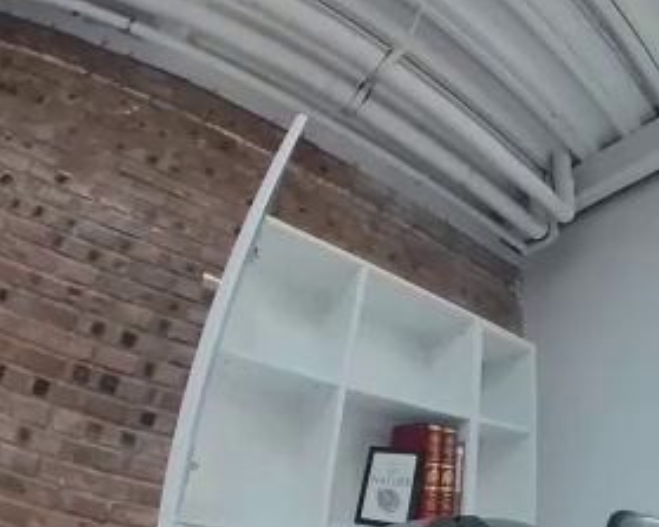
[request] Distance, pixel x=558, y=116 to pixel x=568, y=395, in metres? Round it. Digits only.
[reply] 1.23
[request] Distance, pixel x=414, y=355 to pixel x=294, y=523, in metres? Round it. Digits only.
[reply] 0.65
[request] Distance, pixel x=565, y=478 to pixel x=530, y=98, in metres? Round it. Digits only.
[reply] 1.59
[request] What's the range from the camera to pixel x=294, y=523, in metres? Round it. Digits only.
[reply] 0.72
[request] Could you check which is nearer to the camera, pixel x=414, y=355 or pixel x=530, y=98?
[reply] pixel x=414, y=355
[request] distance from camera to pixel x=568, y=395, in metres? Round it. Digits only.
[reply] 1.14
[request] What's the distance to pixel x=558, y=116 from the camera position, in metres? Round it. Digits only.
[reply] 1.34
